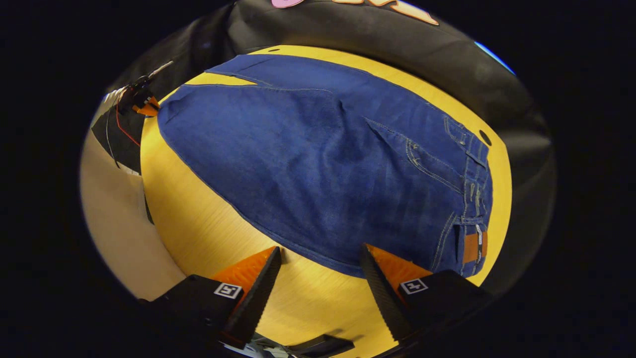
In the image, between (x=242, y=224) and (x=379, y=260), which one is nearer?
(x=379, y=260)

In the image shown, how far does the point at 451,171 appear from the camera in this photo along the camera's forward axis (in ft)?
0.564

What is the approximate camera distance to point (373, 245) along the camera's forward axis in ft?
0.493

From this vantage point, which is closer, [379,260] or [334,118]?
[379,260]

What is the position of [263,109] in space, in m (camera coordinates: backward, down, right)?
(-0.219, -0.134, -0.088)

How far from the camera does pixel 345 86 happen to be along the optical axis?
0.807 ft

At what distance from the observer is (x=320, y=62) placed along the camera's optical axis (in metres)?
0.295

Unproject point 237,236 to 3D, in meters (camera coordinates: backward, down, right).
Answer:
(-0.163, 0.072, -0.095)

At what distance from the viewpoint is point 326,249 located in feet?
0.501

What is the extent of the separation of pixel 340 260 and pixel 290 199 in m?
0.093

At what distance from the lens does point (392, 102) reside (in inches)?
9.08

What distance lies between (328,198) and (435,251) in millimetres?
151

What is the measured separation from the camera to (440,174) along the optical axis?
17.2cm

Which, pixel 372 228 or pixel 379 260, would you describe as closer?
pixel 379 260

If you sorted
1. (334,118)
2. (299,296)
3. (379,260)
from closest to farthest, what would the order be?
(379,260) → (299,296) → (334,118)

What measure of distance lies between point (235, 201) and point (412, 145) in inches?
9.75

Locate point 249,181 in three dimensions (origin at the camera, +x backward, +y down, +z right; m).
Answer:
(-0.184, -0.003, -0.084)

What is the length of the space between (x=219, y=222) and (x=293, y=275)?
116mm

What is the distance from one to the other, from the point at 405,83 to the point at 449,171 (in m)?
0.317

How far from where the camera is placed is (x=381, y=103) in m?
0.227

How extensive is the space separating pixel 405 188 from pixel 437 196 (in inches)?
2.00

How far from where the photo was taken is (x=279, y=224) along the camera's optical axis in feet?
0.538

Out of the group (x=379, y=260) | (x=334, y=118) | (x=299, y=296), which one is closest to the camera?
(x=379, y=260)
